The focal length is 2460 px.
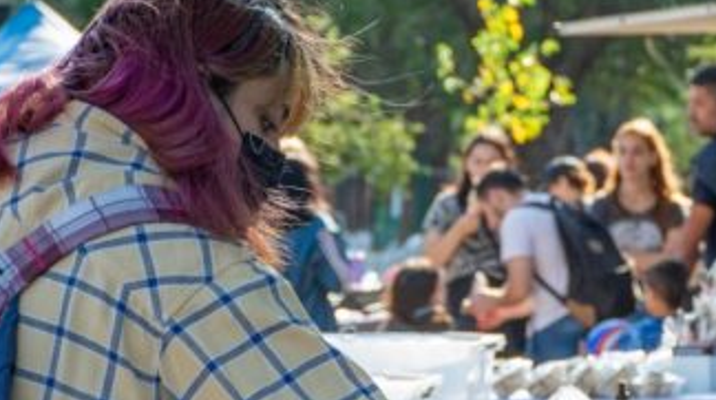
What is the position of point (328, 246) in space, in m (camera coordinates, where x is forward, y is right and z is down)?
(7.86, -0.09, 0.15)

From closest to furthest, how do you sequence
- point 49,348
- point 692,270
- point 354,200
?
point 49,348 < point 692,270 < point 354,200

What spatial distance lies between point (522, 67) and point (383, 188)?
10282 millimetres

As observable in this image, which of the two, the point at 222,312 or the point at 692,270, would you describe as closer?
the point at 222,312

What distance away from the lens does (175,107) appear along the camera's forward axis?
282cm

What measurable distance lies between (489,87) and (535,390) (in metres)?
12.4

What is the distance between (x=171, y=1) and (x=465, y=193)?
1011 centimetres

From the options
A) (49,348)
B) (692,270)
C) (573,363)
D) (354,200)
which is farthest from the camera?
(354,200)

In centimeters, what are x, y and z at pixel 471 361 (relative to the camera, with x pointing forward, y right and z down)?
(661, 31, 43)

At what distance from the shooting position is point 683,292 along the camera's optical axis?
9763 mm

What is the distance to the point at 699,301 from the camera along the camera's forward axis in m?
8.00

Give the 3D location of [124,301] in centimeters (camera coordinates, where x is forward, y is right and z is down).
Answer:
(268, -25, 11)

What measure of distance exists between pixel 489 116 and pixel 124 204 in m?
17.3

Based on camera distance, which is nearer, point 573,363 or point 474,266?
point 573,363

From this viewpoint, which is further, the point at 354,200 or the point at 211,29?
the point at 354,200

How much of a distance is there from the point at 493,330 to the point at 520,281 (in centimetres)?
37

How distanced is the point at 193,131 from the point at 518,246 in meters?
7.35

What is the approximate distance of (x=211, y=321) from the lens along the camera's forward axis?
267cm

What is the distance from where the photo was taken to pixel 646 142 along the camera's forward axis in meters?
11.1

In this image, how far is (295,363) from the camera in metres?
2.70

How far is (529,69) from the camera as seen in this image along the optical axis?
20.2m

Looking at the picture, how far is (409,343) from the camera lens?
21.3 feet

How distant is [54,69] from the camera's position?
9.55ft
